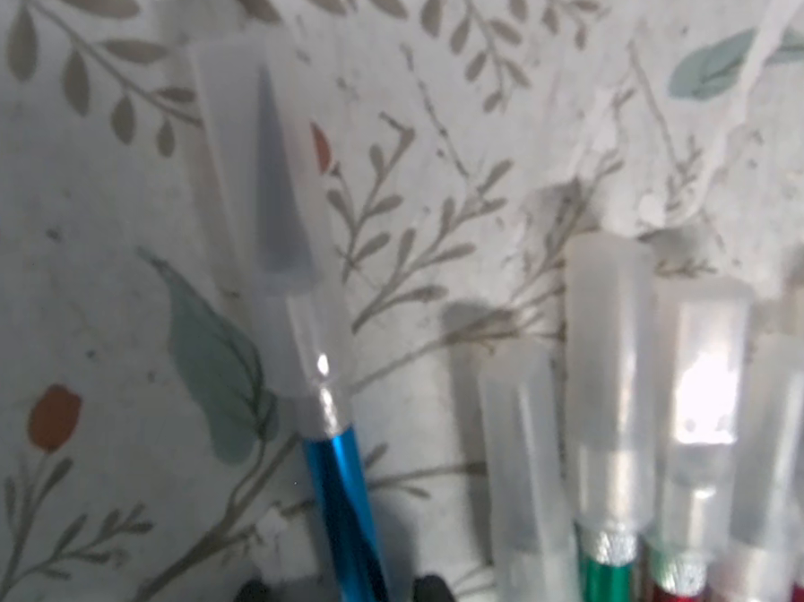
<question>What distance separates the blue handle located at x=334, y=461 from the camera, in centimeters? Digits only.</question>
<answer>8.4</answer>
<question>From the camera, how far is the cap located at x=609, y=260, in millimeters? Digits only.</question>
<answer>83</answer>
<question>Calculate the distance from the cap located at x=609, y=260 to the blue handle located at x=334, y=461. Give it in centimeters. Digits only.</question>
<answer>4.6</answer>
